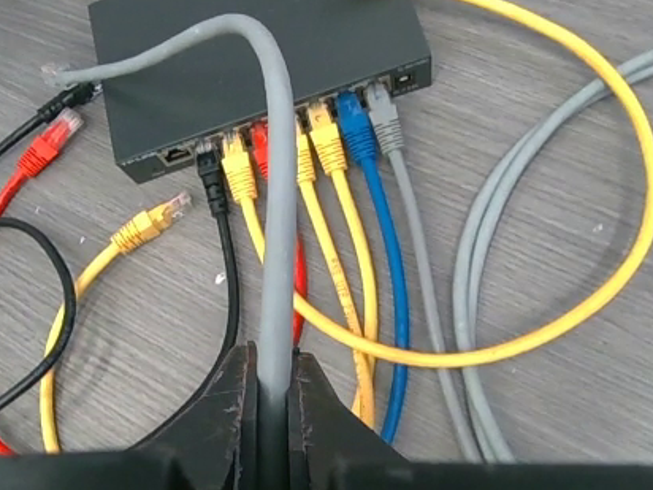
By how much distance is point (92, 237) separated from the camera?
31.7 centimetres

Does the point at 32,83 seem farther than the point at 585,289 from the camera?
Yes

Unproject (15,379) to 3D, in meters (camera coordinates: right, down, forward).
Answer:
(-0.157, 0.068, 0.299)

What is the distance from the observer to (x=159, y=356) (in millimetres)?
291

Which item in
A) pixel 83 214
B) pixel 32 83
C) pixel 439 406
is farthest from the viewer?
pixel 32 83

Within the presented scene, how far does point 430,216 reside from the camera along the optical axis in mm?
292

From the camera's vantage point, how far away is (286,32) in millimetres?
307

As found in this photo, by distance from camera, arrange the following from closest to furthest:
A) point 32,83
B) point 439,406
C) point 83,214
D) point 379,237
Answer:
point 439,406, point 379,237, point 83,214, point 32,83

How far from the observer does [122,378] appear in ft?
0.952

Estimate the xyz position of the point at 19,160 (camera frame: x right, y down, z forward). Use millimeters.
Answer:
(-167, -46, 330)

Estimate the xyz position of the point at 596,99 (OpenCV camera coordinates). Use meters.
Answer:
(0.122, -0.066, 0.294)

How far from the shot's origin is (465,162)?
29.8 cm

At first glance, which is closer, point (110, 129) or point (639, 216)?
point (639, 216)

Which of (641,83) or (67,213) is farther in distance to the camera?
(67,213)

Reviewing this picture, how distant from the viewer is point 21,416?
292 millimetres

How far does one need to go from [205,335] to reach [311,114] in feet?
0.381

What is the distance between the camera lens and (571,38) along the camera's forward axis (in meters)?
0.290

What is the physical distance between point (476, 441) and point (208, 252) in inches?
5.96

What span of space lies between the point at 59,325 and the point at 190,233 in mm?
79

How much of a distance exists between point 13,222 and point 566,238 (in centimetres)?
27.2

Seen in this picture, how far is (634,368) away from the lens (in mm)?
258

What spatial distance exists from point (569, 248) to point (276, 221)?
187 mm

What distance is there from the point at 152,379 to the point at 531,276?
7.07 inches
